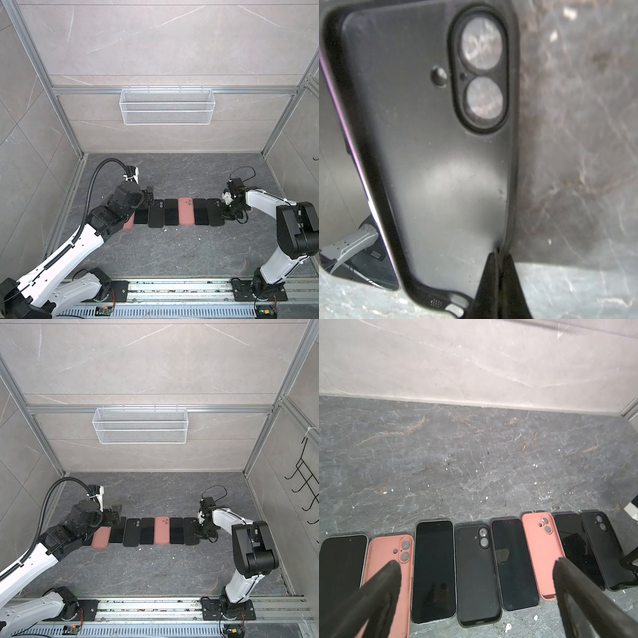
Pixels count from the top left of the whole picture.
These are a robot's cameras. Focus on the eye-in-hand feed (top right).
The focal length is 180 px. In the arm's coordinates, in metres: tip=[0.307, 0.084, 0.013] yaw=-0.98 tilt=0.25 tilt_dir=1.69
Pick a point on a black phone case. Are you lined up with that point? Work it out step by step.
Black phone case: pixel (427, 165)
Where the gripper would land: (499, 254)
Offset right in the image ≈ -0.035 m
Offset up in the image ≈ 0.048 m
Image right, in the arm's axes = (cos(yaw), sin(yaw)) = (cos(-0.98), sin(-0.98)) = (0.557, -0.830)
Image up, in the arm's axes = (-sin(yaw), cos(yaw)) = (0.830, 0.557)
Move = offset right * image right + offset up * image up = -0.035 * (0.557, -0.830) + 0.048 * (0.830, 0.557) = (0.020, 0.056) m
New position = tip + move = (0.307, 0.084) + (0.020, 0.056) = (0.327, 0.140) m
Distance to move = sqrt(0.020^2 + 0.056^2) = 0.059 m
Lined up (within 0.02 m)? 0.059 >= 0.02, so no
